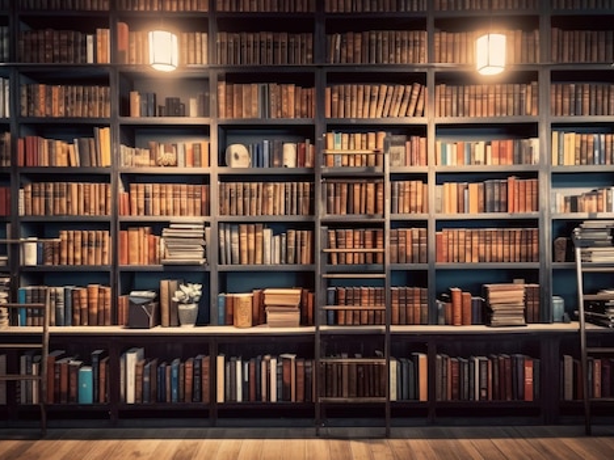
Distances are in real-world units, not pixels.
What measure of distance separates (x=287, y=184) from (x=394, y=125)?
0.96 meters

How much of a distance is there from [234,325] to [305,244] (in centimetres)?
79

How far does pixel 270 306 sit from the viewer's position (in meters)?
4.15

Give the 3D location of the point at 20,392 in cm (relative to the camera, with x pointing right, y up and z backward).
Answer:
(-205, -116, -414)

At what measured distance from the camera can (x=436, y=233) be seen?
4263 mm

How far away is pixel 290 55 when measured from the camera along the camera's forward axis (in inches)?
167

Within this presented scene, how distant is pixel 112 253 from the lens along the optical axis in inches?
168

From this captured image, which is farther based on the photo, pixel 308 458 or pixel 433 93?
pixel 433 93

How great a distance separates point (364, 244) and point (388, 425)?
1.27 metres

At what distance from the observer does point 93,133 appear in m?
4.52

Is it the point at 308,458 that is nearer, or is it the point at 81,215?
the point at 308,458

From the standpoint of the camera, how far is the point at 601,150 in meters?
4.22

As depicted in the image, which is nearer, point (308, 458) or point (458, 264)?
point (308, 458)

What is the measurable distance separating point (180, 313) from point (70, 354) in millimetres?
1021

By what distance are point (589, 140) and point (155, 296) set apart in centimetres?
339

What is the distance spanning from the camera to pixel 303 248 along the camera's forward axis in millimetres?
4278

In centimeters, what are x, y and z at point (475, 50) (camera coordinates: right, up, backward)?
(120, 128, -407)

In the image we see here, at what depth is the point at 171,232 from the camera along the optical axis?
165 inches

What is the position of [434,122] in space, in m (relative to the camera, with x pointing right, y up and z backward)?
(0.94, 0.79, -4.21)

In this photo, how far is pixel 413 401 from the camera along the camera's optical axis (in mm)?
4109

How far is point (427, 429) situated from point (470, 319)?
0.85m
